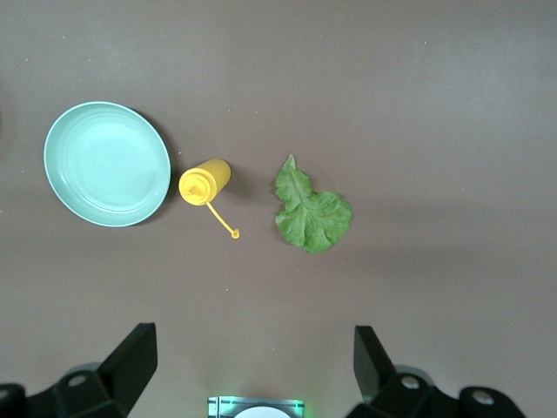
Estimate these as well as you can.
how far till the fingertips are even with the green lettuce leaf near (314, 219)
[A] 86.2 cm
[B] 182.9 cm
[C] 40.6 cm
C
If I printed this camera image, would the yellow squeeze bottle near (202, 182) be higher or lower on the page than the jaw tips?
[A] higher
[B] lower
A
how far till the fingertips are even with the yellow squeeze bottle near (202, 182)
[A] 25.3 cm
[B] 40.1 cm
A
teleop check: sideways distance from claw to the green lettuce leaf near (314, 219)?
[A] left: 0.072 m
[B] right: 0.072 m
B
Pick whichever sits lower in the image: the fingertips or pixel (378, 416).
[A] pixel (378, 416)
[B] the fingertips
A
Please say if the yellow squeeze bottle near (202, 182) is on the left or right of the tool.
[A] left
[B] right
A
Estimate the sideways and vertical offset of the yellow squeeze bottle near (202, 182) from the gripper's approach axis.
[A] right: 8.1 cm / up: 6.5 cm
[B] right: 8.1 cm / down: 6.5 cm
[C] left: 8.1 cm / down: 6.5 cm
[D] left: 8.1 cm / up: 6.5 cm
D
